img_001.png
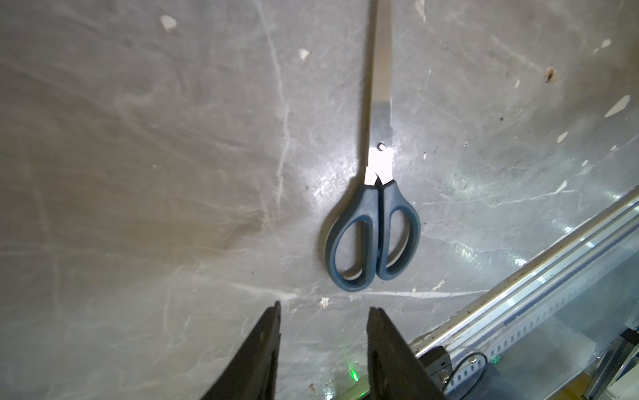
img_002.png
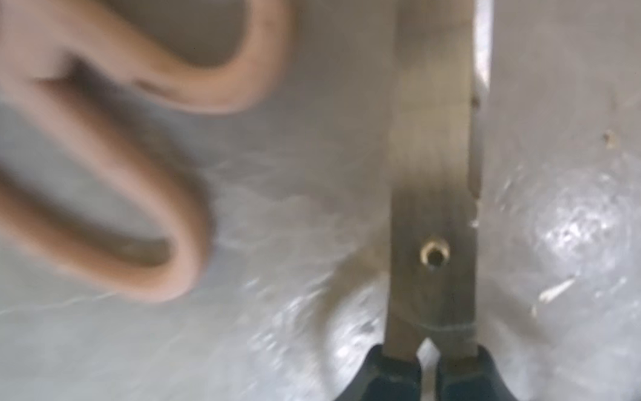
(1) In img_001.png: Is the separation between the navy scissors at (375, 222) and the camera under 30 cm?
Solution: Yes
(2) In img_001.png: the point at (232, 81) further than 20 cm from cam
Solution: No
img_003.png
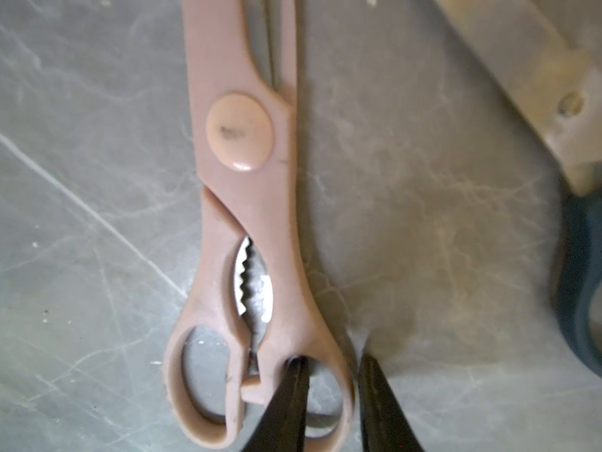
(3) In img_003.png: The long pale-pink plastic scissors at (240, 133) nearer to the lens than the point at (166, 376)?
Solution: Yes
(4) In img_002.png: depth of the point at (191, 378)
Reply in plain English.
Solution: Relative to the camera, the point at (191, 378) sits at a depth of 11.7 cm.
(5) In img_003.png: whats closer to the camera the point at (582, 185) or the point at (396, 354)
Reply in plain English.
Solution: Between the point at (582, 185) and the point at (396, 354), the lens is nearest to the point at (582, 185).
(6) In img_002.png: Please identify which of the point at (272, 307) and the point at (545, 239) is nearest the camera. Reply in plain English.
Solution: Of the point at (272, 307) and the point at (545, 239), the one in front from the camera's view is the point at (545, 239).
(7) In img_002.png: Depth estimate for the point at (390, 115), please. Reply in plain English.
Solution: From the look of it, the point at (390, 115) is 7.9 cm from the camera.
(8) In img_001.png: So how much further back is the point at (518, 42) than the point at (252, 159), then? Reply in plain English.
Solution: Along the depth axis, the point at (518, 42) lies beyond the point at (252, 159) by 2.2 cm.
